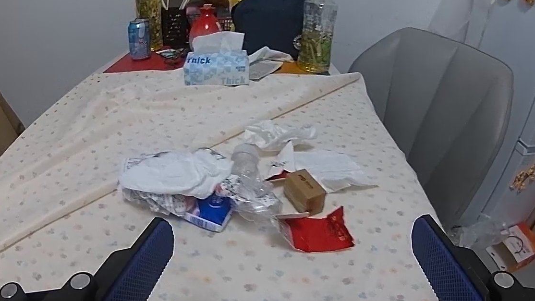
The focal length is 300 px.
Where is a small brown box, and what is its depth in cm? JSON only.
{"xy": [304, 196], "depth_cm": 30.6}
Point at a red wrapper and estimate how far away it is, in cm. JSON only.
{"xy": [320, 234], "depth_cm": 29.6}
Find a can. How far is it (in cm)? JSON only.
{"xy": [139, 39], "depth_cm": 71.9}
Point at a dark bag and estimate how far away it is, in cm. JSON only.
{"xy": [270, 18], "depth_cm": 75.4}
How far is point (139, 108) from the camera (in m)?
0.465
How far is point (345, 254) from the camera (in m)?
0.278
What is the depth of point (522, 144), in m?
0.868
